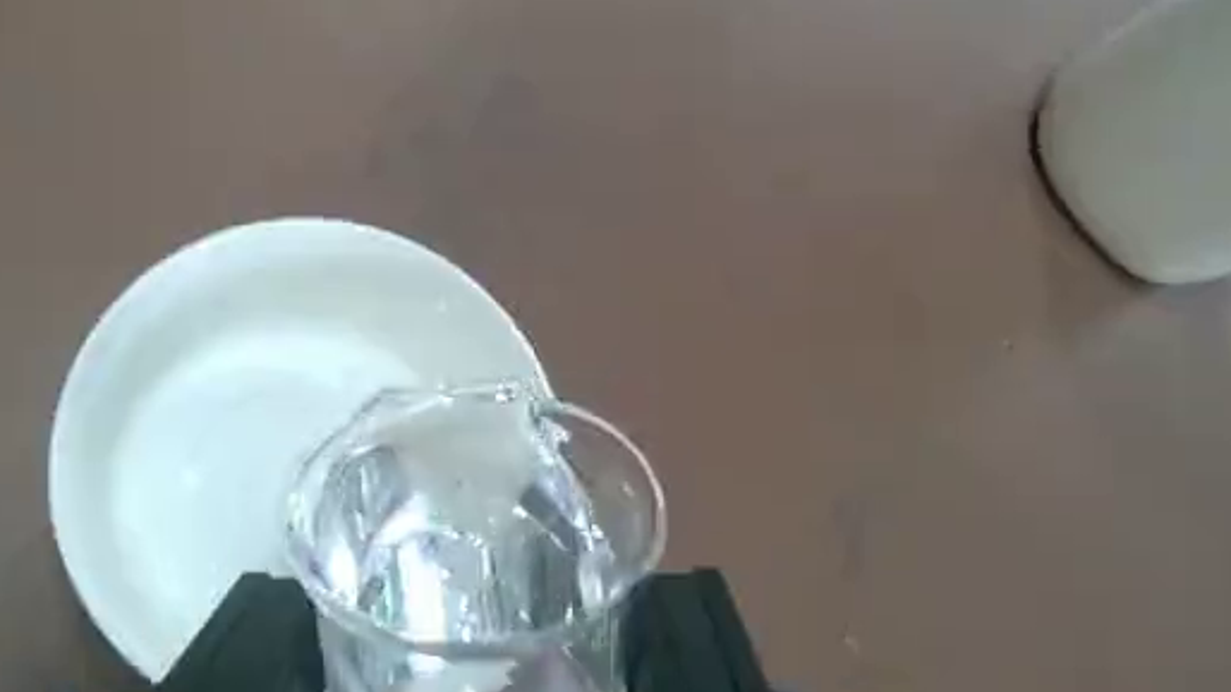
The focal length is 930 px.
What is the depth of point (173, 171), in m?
0.272
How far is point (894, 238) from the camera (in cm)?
40.3
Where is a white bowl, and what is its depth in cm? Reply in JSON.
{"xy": [243, 348], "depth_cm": 24.8}
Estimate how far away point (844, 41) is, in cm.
43.8
